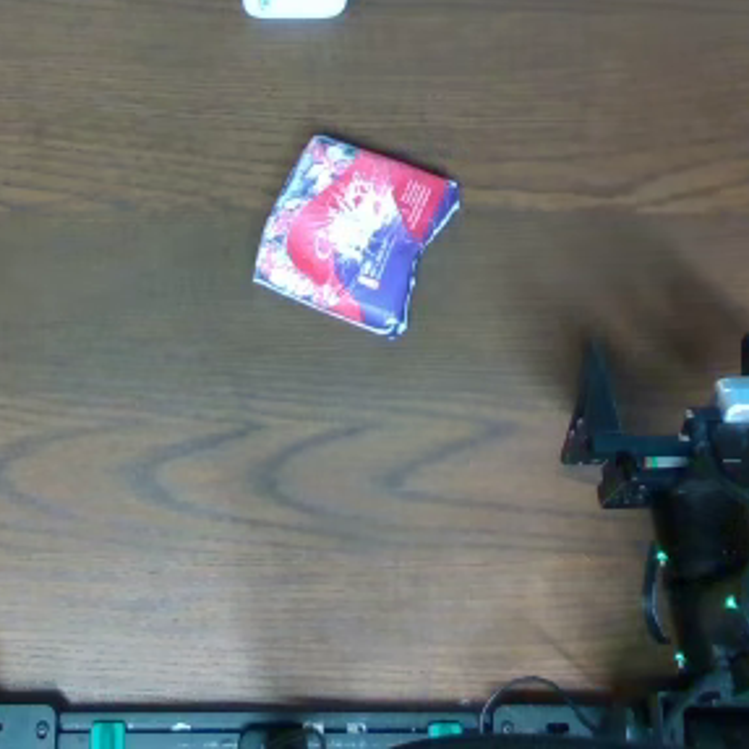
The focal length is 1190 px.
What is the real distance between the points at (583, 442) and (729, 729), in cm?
17.1
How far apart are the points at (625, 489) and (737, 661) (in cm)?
11.9
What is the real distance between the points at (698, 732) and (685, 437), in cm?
16.3
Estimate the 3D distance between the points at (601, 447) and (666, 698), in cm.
14.2
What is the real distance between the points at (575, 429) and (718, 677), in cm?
16.4
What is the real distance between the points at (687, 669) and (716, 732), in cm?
3.9
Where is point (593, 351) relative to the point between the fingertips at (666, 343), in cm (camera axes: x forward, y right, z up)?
-1.4, -5.1, -0.4
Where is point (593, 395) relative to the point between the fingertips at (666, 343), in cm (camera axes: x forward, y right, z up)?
-4.1, -6.0, -2.9
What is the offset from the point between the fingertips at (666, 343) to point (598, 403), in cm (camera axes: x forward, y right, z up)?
-4.6, -5.8, -3.4
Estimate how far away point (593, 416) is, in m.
0.711
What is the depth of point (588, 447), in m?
0.704
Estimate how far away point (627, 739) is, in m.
0.706
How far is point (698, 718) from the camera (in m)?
0.647
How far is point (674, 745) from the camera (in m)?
0.644
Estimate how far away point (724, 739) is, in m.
0.634
